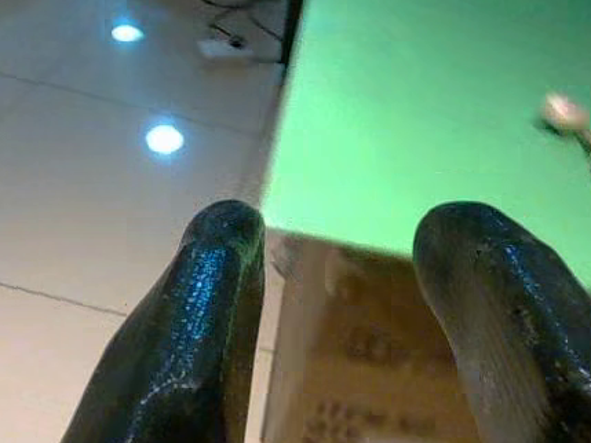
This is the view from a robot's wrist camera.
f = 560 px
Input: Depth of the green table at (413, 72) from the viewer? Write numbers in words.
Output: forty-six centimetres
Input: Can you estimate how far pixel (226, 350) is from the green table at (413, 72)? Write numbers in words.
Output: forty-three centimetres
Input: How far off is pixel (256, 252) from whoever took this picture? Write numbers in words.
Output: nine centimetres
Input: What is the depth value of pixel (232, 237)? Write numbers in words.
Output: eight centimetres
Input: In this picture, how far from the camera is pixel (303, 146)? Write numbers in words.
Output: thirty-six centimetres
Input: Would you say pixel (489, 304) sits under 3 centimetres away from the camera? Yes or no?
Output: no
